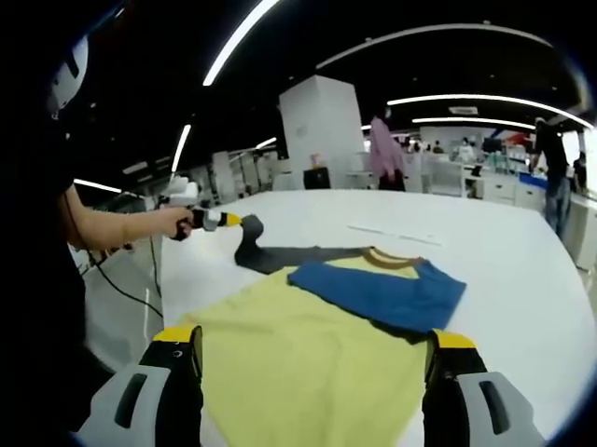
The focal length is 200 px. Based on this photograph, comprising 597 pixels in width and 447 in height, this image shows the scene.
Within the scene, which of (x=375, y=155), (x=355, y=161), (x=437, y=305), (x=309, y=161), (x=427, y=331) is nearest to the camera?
(x=427, y=331)

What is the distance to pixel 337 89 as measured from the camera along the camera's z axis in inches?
106.78

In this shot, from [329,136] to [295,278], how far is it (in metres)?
2.94

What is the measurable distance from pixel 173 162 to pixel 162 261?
5.41 m

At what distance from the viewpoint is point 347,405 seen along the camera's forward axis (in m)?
0.14

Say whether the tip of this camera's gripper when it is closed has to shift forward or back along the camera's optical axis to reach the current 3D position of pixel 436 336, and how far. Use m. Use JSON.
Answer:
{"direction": "back", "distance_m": 0.045}

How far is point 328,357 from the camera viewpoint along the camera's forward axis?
20.9 cm

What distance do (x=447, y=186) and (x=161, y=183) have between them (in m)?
6.32

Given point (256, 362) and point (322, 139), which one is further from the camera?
point (322, 139)

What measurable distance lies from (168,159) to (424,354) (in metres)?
6.21

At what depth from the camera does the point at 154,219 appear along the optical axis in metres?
0.30

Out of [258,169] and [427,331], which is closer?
[427,331]

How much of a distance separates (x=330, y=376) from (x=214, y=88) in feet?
12.68

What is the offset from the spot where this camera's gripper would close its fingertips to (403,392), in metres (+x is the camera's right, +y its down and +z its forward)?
(0.083, 0.100, 0.012)

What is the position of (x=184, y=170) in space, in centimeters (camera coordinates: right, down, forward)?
(-348.6, -191.4, 444.1)

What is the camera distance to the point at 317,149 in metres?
2.96

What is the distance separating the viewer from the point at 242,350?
0.23m

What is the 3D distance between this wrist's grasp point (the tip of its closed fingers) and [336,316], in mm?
160

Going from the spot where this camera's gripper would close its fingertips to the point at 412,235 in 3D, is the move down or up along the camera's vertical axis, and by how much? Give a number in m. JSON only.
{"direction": "up", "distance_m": 0.068}

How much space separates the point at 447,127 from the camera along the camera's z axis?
434.9 centimetres

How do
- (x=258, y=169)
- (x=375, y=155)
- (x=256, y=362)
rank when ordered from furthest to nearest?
(x=258, y=169), (x=375, y=155), (x=256, y=362)

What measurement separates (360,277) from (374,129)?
6.155 feet

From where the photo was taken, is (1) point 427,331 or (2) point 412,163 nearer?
(1) point 427,331

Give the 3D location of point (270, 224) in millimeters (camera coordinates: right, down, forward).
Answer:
(-165, -61, 803)

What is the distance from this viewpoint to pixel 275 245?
586 mm

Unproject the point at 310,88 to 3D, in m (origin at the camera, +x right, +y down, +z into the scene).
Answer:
(0.000, -2.485, 2.536)

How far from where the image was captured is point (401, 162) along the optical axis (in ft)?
5.76
